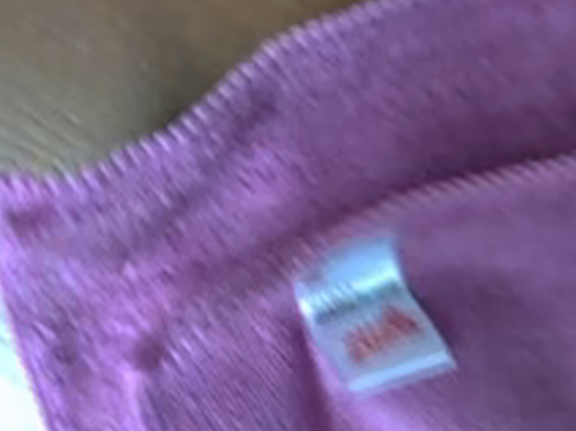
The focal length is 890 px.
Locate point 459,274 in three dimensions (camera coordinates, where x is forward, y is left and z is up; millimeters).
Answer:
(175, -33, -12)

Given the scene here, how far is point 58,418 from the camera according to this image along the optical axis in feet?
0.571

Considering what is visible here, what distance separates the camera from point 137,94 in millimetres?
181

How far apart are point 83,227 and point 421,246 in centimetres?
6.6

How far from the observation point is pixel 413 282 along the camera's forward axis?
0.174 metres

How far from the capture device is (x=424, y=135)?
0.579ft

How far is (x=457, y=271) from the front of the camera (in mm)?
177

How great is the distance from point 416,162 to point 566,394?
55mm

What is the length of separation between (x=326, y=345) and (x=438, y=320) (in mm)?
22

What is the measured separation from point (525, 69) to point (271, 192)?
0.055m

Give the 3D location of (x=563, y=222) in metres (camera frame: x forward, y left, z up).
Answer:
(0.177, -0.054, -0.002)

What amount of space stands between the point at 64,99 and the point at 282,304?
0.061 m

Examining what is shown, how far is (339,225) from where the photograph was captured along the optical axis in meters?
0.175

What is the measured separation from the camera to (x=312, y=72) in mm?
173

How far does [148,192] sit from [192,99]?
0.022 m

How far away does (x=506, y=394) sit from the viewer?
17.5 cm

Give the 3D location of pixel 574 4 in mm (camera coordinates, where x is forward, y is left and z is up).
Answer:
(176, -55, 40)

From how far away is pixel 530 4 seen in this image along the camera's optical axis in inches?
6.96
